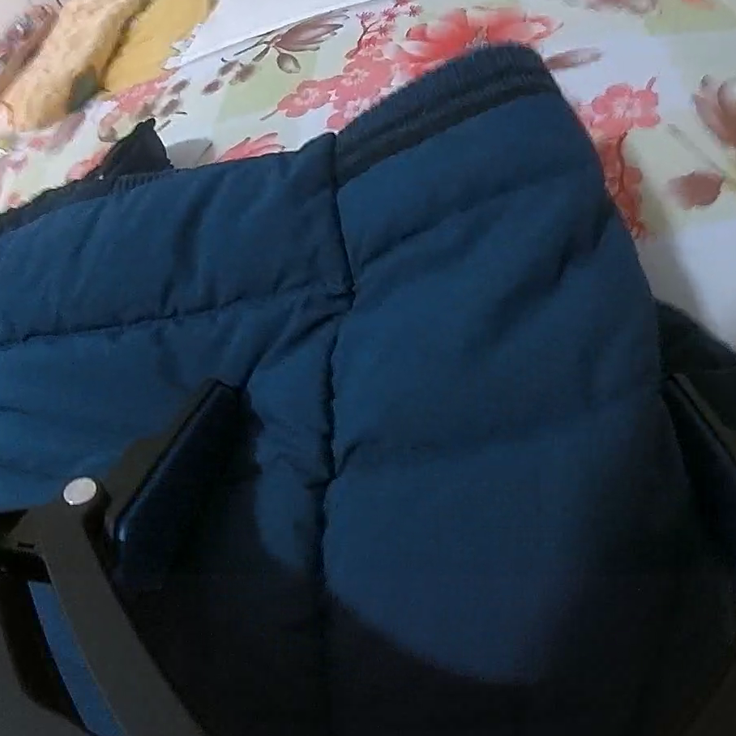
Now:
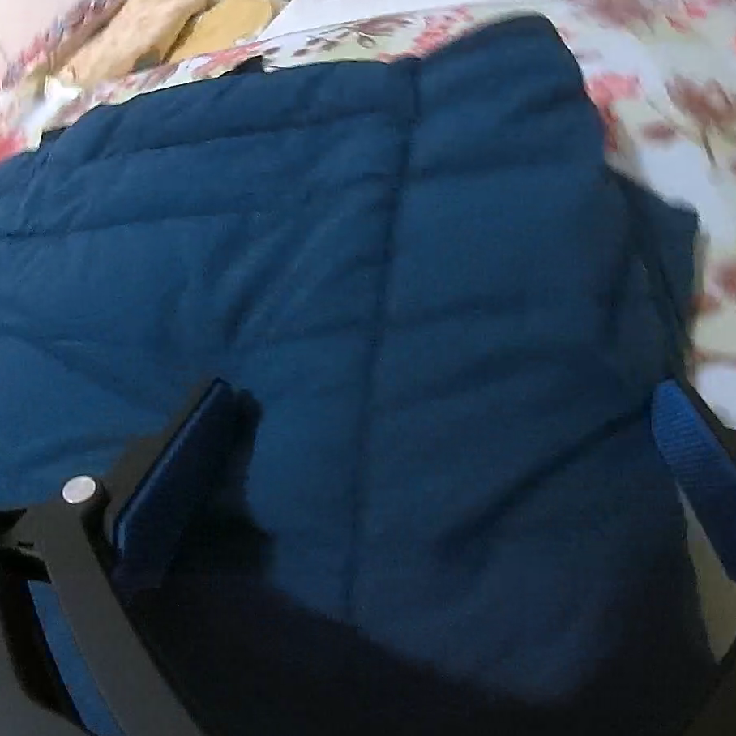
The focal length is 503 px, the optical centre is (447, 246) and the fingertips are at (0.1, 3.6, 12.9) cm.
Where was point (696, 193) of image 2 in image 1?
out of view
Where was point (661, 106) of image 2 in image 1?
[693, 137]
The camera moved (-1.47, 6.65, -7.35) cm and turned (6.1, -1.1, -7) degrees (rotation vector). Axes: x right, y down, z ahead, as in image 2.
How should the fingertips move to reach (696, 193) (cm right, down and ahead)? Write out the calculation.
In image 1: out of view, so can't triangulate
Estimated depth ≈ 20.9 cm
Right of the camera ≈ 11.4 cm
Down from the camera ≈ -2.5 cm
From the fingertips = (right, down, depth) - fingertips = (11.4, -2.5, 20.9) - (0.1, 3.6, 12.9) = (11.3, -6.1, 8.0) cm
Between the fingers? no
